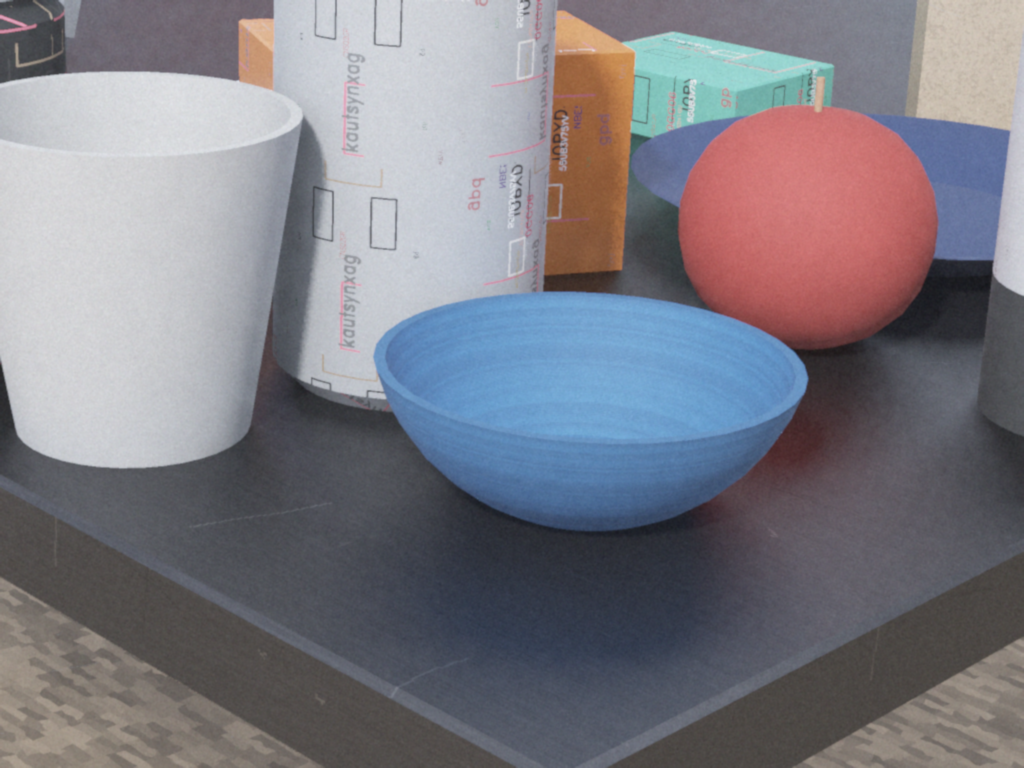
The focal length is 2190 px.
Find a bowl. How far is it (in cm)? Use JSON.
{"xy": [588, 393], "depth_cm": 60.1}
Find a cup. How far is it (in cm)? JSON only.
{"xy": [138, 260], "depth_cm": 54.2}
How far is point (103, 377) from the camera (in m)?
0.557
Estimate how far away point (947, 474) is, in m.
0.590
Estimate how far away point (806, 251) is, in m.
0.638
